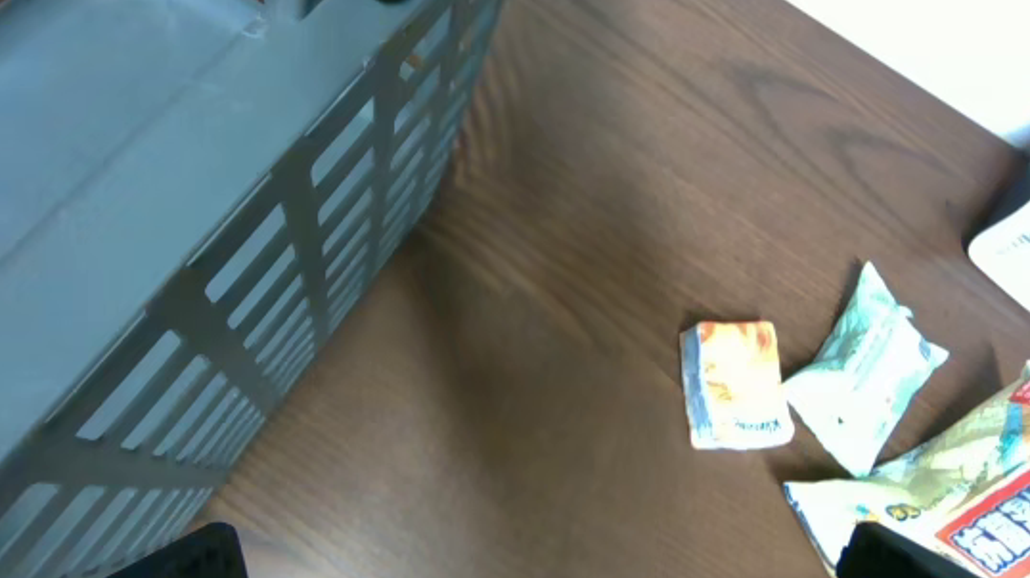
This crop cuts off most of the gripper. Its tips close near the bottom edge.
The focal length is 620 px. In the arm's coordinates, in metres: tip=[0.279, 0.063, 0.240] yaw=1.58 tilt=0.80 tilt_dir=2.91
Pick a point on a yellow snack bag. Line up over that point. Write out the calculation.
Yellow snack bag: pixel (998, 492)
Spot straight below the gripper: (420, 547)
Gap right in the image ≈ 0.305 m
Gap up in the image ≈ 0.029 m
Image right, in the arm's axes = (cos(yaw), sin(yaw)) = (cos(1.58), sin(1.58)) = (-0.009, 1.000)
Image up, in the arm's axes = (-sin(yaw), cos(yaw)) = (-1.000, -0.009)
Move = gap right × image right + gap up × image up = 0.305 × (-0.009, 1.000) + 0.029 × (-1.000, -0.009) = (-0.032, 0.305) m
Target = tip + move = (0.279, 0.063) + (-0.032, 0.305) = (0.247, 0.368) m
Distance to move = √((-0.032)² + 0.305²) = 0.307 m
Lined up already (within 0.02 m)? 0.307 ≥ 0.02, so no
